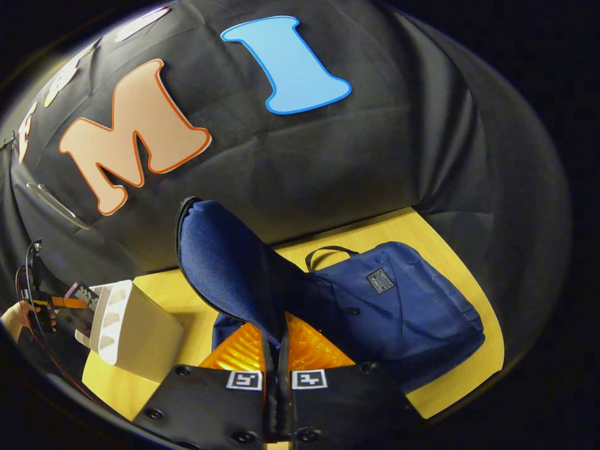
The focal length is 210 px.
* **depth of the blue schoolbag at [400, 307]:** 24.8 cm
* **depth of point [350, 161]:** 37.8 cm
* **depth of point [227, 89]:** 25.4 cm
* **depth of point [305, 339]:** 9.7 cm
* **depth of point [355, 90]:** 28.0 cm
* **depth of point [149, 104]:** 22.5 cm
